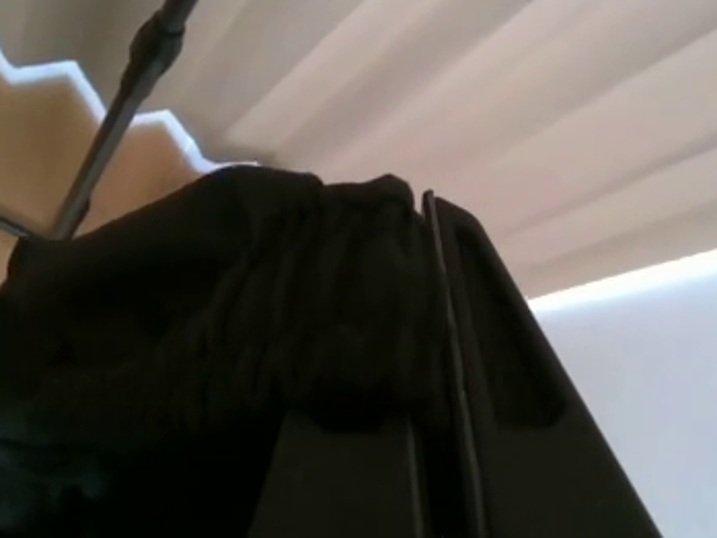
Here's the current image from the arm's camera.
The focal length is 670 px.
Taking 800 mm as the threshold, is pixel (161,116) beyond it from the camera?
yes
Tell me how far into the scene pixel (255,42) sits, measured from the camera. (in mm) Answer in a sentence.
Seen from the camera, pixel (255,42) lies at a depth of 1076 mm.
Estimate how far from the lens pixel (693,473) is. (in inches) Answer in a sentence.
From where the picture was taken, pixel (693,473) is about 40.0 in away.
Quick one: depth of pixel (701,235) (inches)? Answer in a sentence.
Along the camera's viewing axis, pixel (701,235) is 44.9 in out.
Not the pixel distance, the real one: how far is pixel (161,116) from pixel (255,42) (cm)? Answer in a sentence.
The distance from pixel (161,116) to pixel (255,42) is 30.8 cm.
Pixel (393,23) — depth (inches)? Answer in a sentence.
The depth of pixel (393,23) is 37.3 in.
